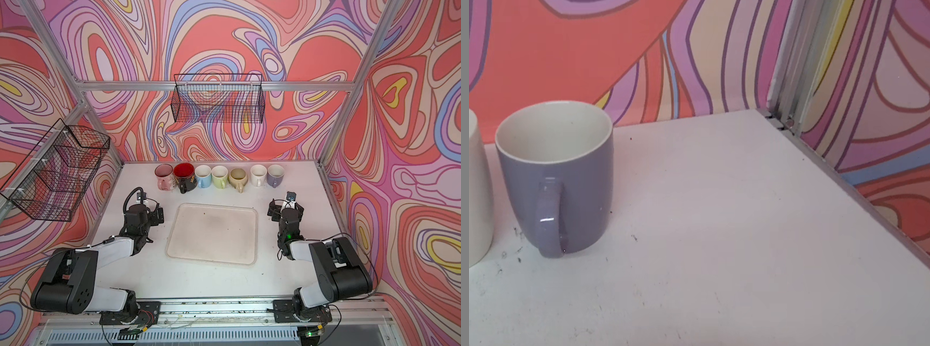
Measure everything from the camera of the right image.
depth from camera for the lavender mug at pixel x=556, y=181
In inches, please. 8.7 in from the camera.
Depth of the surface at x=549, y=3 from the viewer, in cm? 38.1 cm or so.
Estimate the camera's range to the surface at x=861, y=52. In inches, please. About 18.0 in from the camera.
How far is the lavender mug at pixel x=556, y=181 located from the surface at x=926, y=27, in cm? Around 34.3 cm, point to point.
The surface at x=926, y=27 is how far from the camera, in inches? Approximately 15.5 in.
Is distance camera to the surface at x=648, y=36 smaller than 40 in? Yep
